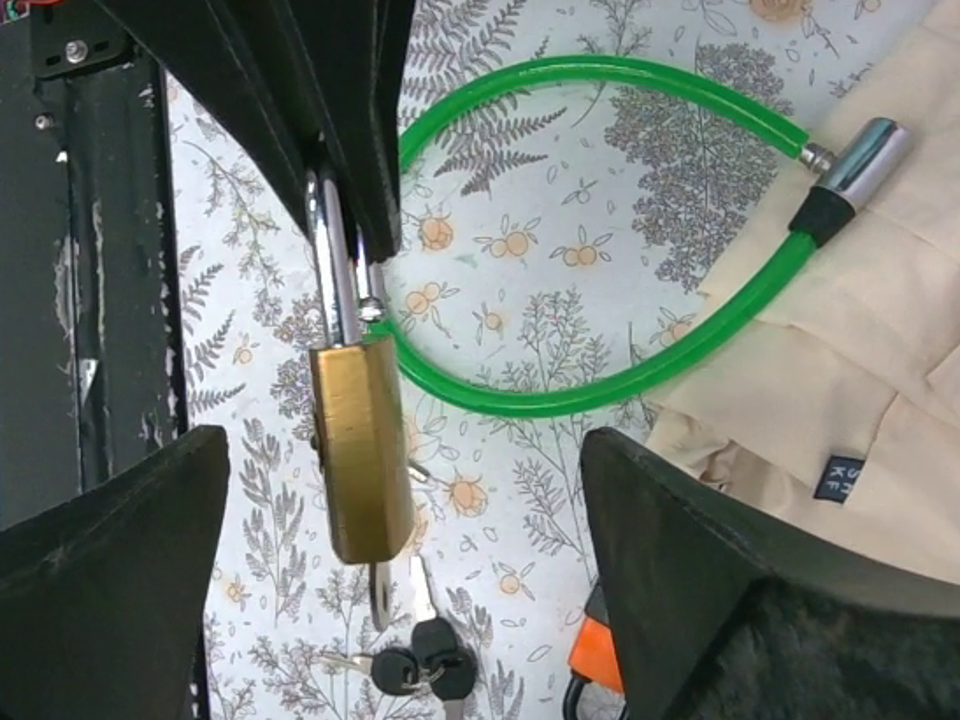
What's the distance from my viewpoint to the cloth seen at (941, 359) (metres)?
0.295 metres
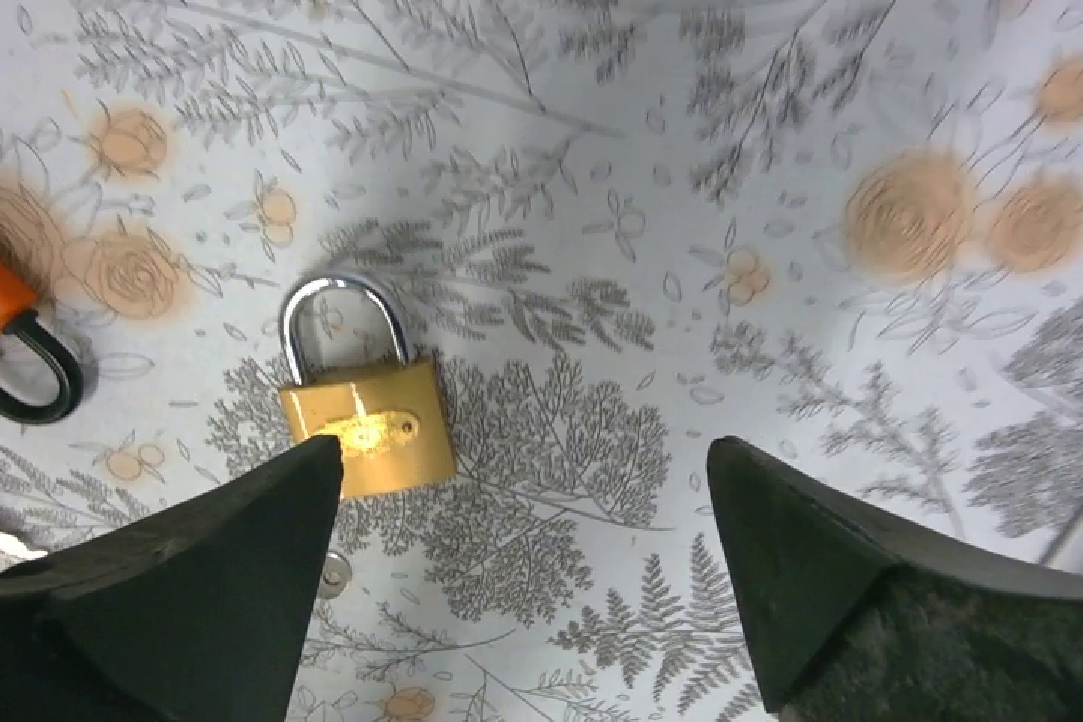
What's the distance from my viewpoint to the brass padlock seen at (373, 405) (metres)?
0.197 metres
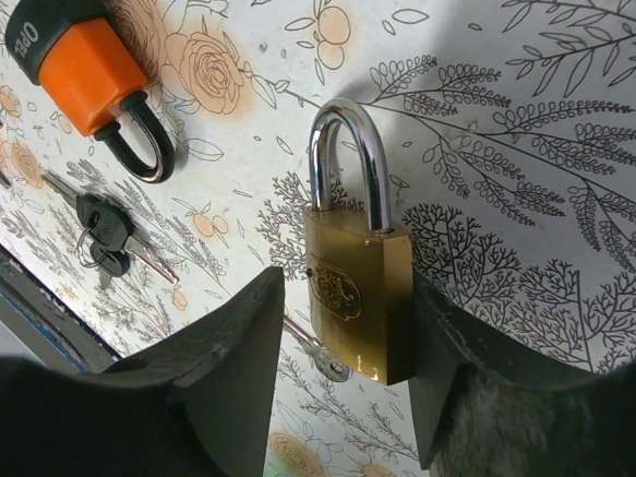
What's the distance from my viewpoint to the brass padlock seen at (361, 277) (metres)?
0.125 metres
